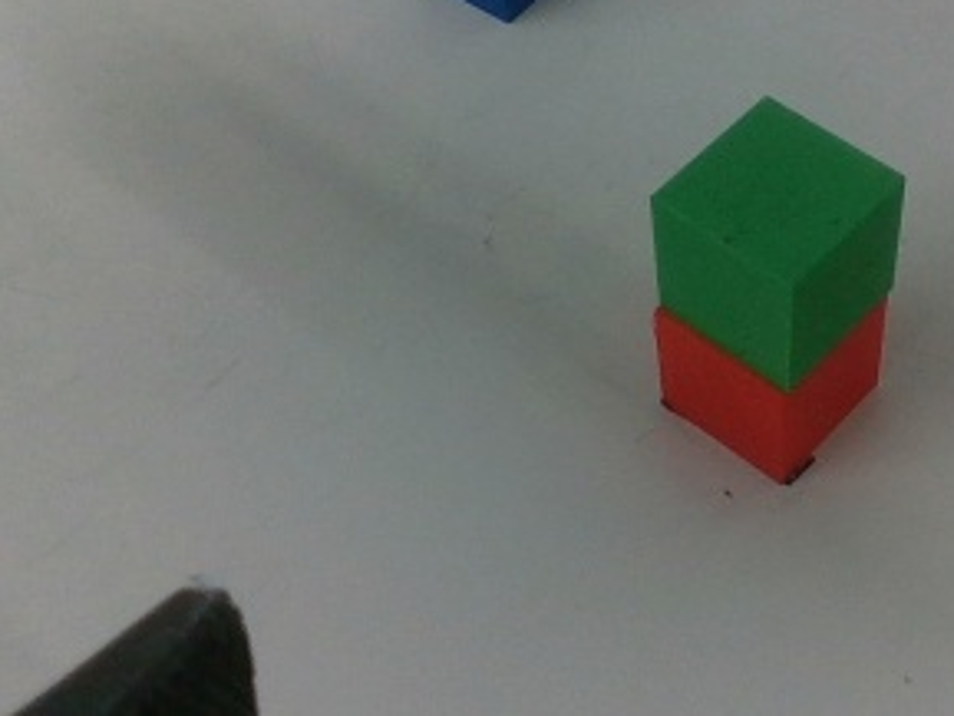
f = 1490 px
<question>How much is the width of the green cube located at x=777, y=209? A rough figure will do.</question>
<answer>70 millimeters.</answer>
<question>How far off is the green cube located at x=777, y=209 from whoever took this picture? A rough figure will do.</question>
<answer>397 millimeters.</answer>
